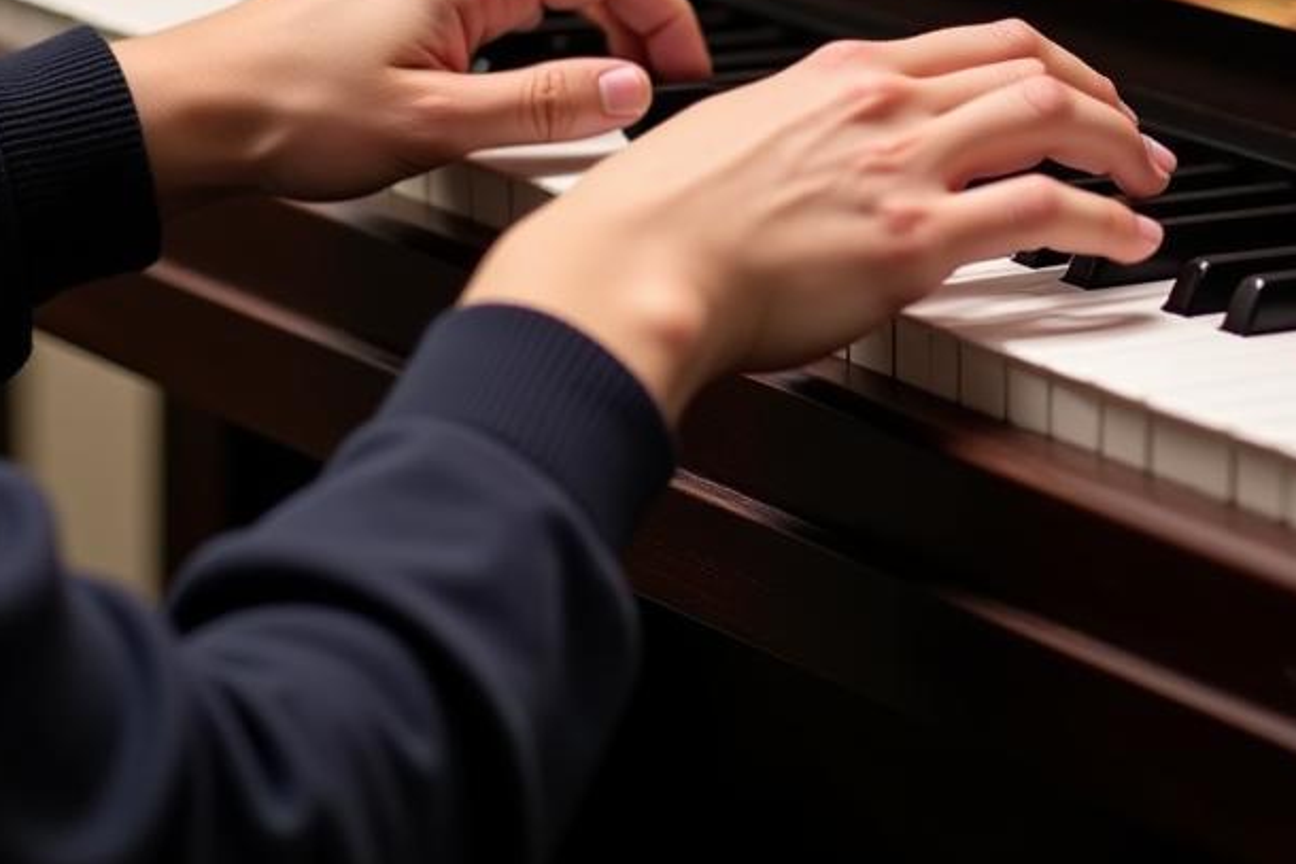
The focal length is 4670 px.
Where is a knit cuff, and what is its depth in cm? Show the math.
Position in the image: (547, 406)
Endpoints: (425, 334), (666, 482)
Size in pixels = √((666 − 425)² + (482 − 334)²) = 283 px
True size ≈ 6.3 cm
Distance from the camera = focal length × true size / size in pixels = 4670 × 6.3 / 283 = 104.0 cm
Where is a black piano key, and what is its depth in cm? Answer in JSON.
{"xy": [1186, 209], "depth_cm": 125.6}
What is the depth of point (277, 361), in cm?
137.2
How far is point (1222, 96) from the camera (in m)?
1.361
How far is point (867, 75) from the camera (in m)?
1.147
